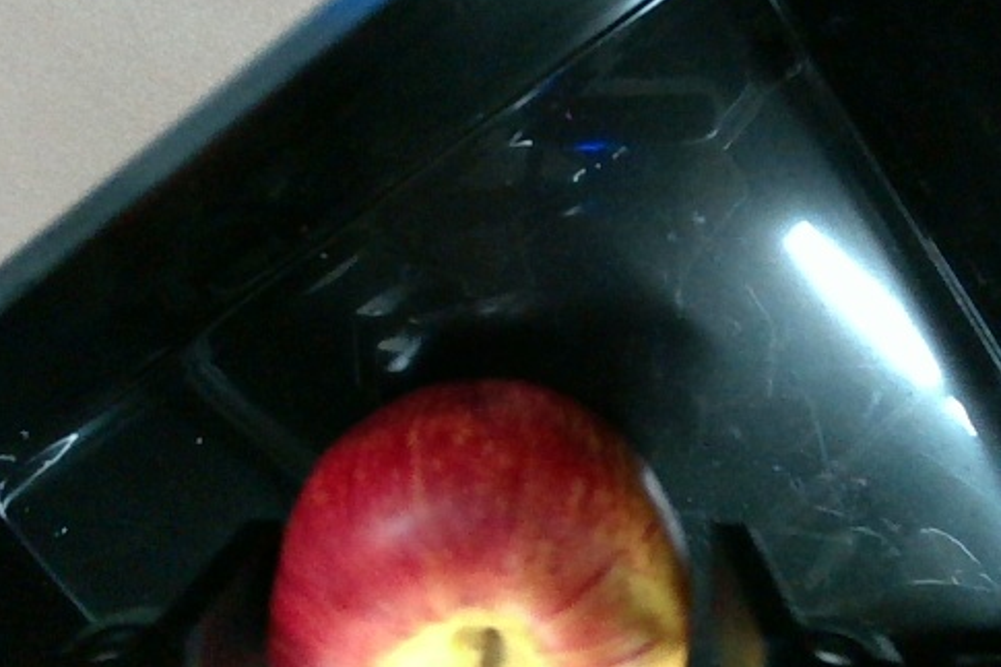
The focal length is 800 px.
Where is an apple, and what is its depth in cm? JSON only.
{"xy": [479, 601], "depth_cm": 12.0}
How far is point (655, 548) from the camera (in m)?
0.132
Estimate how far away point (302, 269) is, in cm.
17.9
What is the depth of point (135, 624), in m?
0.196
